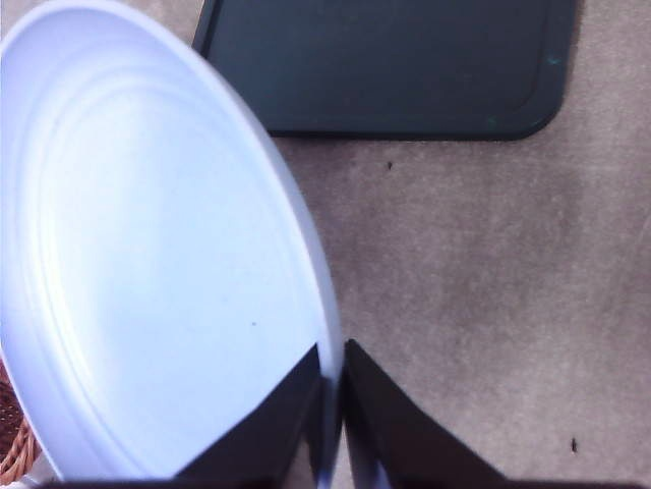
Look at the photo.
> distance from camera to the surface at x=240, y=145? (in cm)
12.6 cm from the camera.
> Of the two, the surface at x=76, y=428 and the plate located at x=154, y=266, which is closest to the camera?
Going with the plate located at x=154, y=266.
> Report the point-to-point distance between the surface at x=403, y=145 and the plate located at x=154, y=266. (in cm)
Around 15.7 cm.
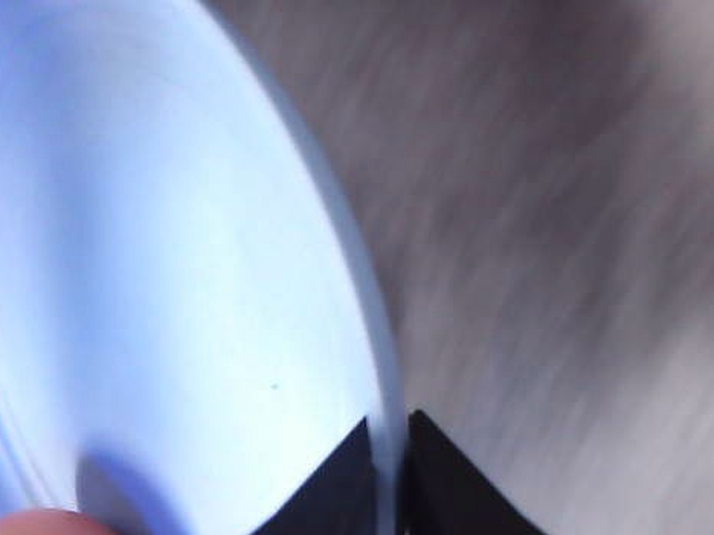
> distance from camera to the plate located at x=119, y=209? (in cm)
16.8 cm from the camera.
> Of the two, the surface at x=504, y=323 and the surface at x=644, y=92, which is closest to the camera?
Going with the surface at x=644, y=92.
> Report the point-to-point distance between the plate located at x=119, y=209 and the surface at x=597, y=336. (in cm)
Around 11.5 cm.
